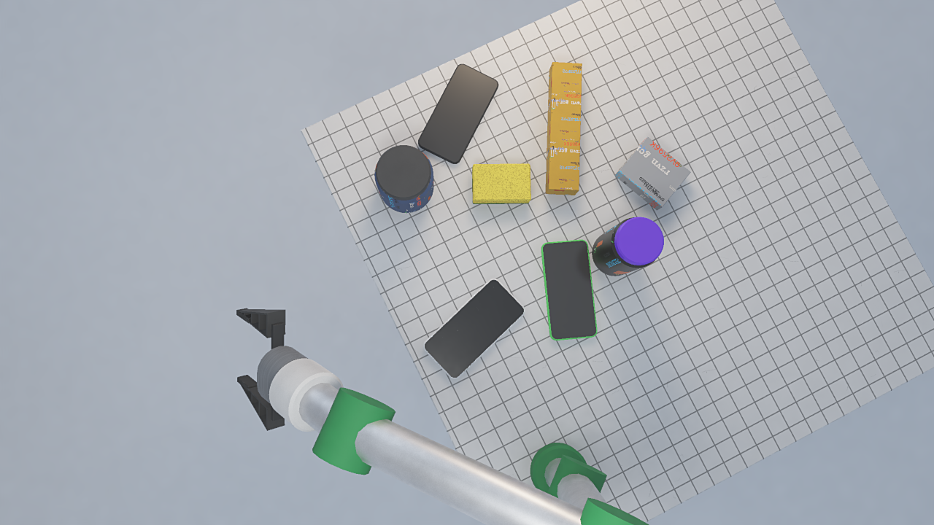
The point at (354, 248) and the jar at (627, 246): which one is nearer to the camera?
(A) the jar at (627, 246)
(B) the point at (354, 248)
(A)

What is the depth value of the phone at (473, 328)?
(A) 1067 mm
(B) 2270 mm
(A)

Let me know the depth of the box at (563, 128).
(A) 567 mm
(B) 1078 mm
(B)

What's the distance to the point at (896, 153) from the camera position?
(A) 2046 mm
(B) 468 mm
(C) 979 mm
(A)

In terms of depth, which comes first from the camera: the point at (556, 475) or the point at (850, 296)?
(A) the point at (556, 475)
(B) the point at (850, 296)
(A)

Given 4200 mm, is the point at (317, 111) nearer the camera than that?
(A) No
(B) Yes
(B)

